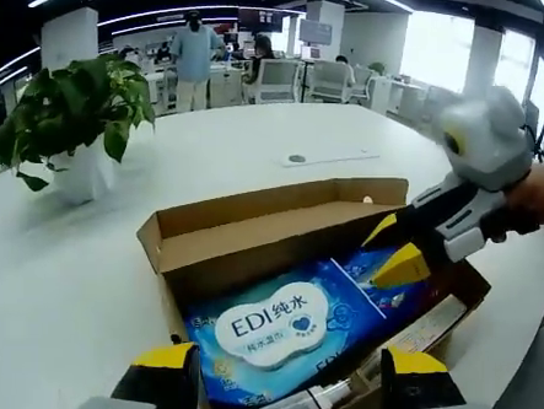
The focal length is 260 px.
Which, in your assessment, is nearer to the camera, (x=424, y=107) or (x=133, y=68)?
(x=133, y=68)

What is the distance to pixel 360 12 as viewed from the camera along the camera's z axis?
4.576 metres

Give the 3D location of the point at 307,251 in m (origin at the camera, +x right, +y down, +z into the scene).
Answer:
(0.037, 0.048, 0.262)

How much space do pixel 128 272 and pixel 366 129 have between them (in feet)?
2.829

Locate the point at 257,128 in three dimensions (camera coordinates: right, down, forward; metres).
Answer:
(-0.048, -0.241, 0.793)

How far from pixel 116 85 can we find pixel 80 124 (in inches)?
4.38

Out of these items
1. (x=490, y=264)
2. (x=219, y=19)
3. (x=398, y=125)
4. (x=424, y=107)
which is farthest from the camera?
(x=219, y=19)

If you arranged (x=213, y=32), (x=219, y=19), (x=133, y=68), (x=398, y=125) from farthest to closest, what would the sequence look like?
1. (x=219, y=19)
2. (x=213, y=32)
3. (x=398, y=125)
4. (x=133, y=68)

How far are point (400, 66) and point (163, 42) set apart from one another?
5335 mm

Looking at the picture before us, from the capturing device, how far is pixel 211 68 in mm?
2710

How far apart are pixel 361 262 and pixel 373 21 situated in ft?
20.425

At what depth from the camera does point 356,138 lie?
777 mm

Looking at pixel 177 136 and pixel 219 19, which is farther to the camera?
pixel 219 19

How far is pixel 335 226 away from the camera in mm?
263

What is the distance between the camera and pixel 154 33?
15.881ft

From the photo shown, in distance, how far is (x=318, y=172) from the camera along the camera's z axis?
0.555m

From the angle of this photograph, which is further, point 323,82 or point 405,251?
point 323,82

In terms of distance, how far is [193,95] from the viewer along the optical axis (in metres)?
2.573

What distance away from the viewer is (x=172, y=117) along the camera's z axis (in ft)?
3.034

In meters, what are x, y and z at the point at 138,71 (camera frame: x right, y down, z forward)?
(-0.299, -0.300, 0.465)

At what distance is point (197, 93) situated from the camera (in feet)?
8.496

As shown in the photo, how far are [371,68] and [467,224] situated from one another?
472.8cm

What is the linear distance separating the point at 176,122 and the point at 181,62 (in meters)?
1.962
